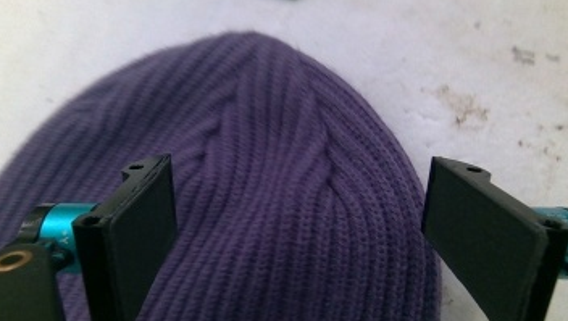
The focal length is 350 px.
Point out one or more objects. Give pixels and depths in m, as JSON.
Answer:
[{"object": "ribbed beanie", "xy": [278, 168], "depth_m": 0.131}]

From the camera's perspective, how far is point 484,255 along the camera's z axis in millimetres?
77

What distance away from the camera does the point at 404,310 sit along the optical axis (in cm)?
11.5

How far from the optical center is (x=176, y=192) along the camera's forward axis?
0.433 feet

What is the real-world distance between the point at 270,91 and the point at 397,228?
6.8 cm

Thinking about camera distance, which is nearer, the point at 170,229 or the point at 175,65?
the point at 170,229

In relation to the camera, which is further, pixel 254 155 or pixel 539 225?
pixel 254 155

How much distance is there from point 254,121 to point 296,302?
67 mm

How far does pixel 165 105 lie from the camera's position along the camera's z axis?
14.3cm

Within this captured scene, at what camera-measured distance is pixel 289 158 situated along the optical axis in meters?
0.130

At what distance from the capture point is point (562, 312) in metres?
0.110

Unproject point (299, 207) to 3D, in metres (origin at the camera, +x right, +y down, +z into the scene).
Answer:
(0.005, 0.016, 0.121)

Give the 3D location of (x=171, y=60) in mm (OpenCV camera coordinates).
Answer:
(-46, -41, 142)

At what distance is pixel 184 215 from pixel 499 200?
10.1 centimetres

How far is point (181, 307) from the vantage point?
0.121m

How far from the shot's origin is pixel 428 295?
0.384ft

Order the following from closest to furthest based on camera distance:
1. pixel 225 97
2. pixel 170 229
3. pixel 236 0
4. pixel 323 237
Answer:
1. pixel 170 229
2. pixel 323 237
3. pixel 225 97
4. pixel 236 0

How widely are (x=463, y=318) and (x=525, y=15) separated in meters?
0.118
